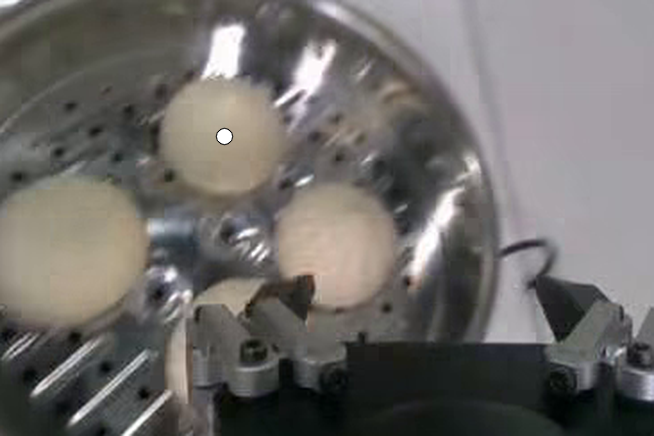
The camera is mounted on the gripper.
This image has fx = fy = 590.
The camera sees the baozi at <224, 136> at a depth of 13.4 in.
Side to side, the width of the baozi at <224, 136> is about 3.0 in.
